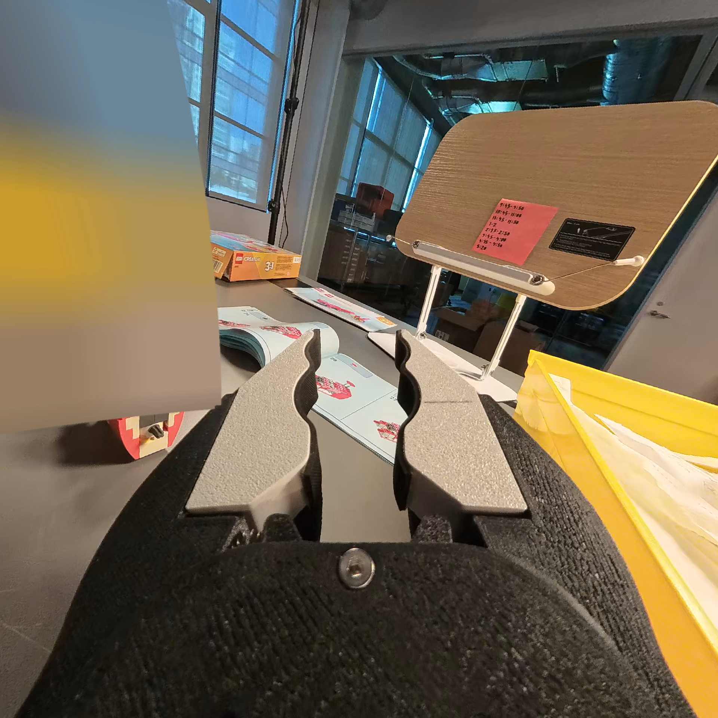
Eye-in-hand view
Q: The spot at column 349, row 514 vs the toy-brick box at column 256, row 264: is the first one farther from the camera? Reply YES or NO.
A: NO
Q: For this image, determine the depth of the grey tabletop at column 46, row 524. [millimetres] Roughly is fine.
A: 141 millimetres
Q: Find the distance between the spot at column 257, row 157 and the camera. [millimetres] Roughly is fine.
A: 3276 millimetres
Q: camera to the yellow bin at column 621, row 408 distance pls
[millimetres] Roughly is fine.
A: 283 millimetres
